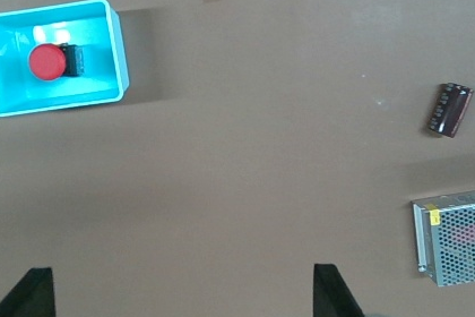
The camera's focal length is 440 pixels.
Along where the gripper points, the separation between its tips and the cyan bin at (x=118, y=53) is 32 centimeters.
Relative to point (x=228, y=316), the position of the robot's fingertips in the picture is higher.
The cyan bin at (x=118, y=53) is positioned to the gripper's left.
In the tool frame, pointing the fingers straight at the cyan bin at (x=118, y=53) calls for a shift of 9 centimeters to the left and 10 centimeters up.
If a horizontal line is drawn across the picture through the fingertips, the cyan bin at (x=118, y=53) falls above it.
